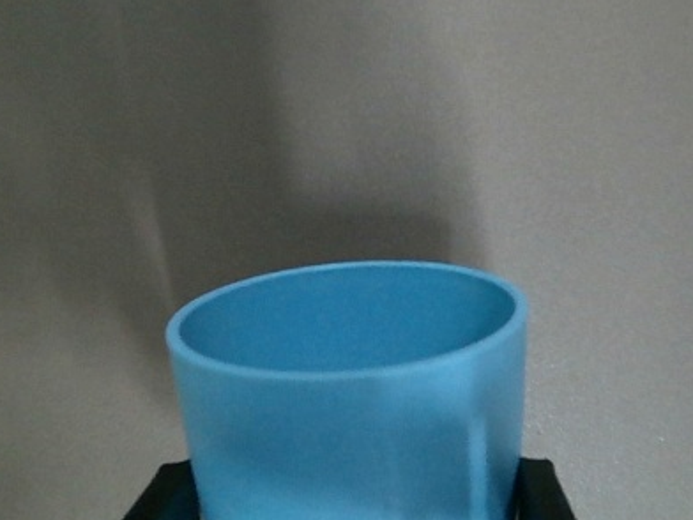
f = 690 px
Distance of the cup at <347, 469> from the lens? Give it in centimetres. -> Approx. 12.5 cm
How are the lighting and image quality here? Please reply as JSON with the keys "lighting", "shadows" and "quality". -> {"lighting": "dim", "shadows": "soft, darker toward the upper left", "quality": "somewhat grainy and soft"}
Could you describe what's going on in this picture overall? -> A plain light blue cup, open at the top, sits in the lower middle of the view, with dark gripper parts showing on either side of it near the bottom edge. Behind it is a plain grey surface with soft shadows across it.
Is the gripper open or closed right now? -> Open, with the fingers apart
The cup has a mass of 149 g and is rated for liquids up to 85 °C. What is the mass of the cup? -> 149 g
